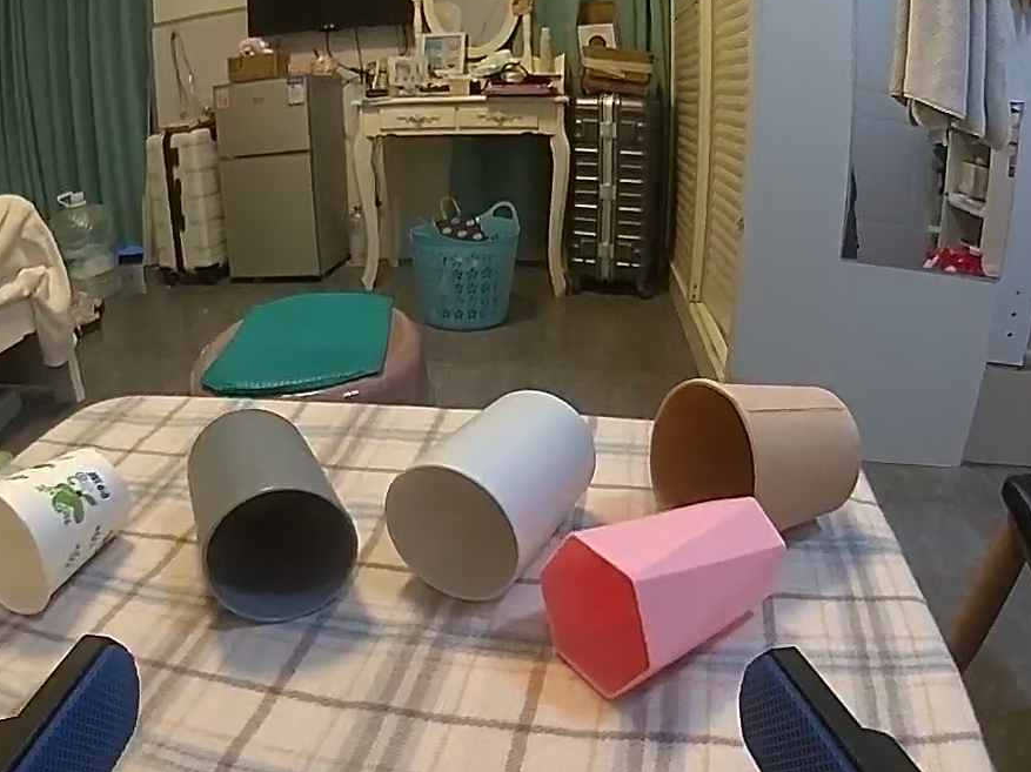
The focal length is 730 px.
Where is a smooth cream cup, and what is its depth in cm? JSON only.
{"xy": [486, 490], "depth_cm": 30.5}
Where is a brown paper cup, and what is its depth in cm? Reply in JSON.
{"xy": [756, 447], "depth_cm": 31.1}
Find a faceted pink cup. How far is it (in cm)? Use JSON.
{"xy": [662, 588], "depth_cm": 25.5}
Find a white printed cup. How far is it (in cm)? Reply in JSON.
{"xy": [39, 525], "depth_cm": 30.8}
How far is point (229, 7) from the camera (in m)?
2.686
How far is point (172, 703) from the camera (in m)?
0.279
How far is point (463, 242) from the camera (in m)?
2.057
